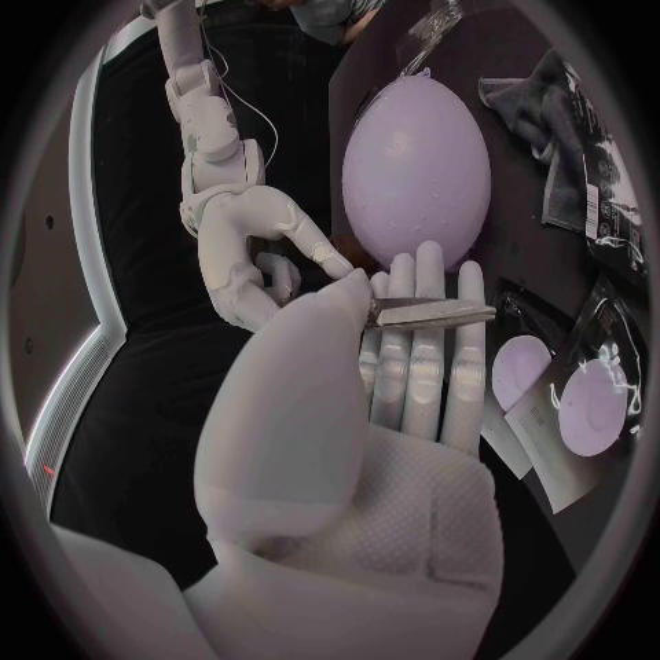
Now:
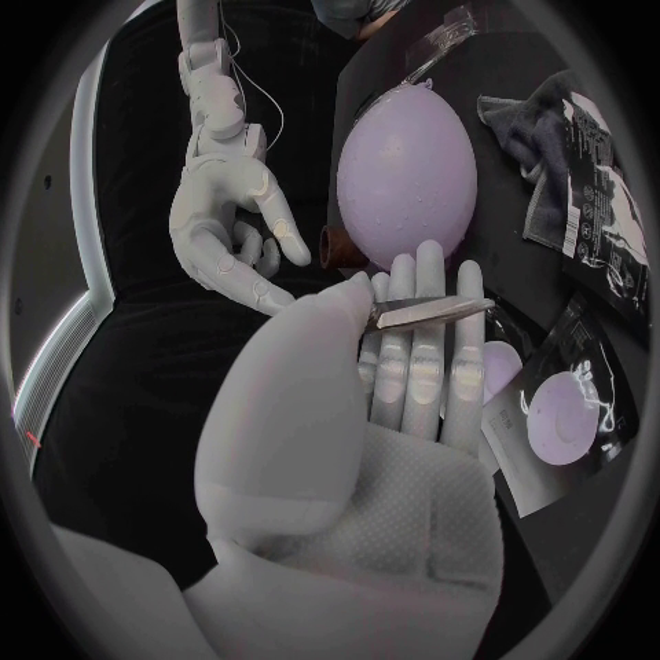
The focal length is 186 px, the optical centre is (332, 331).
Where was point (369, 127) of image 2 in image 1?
[372, 124]
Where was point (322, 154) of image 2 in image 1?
[321, 163]
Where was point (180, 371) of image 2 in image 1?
[197, 397]
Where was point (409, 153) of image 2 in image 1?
[419, 147]
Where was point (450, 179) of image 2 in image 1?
[465, 170]
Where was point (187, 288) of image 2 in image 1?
[199, 313]
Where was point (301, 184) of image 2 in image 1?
[303, 196]
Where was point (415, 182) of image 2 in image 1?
[430, 177]
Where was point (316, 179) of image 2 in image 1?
[318, 189]
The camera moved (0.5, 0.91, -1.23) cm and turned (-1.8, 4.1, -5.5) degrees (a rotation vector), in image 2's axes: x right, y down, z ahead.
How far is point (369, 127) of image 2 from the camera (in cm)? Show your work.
Same point in image 1: (372, 124)
Lens distortion: too large to triangulate
Depth ≈ 12.4 cm
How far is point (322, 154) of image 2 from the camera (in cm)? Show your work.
Same point in image 1: (321, 163)
Lens distortion: too large to triangulate
Depth ≈ 102.1 cm
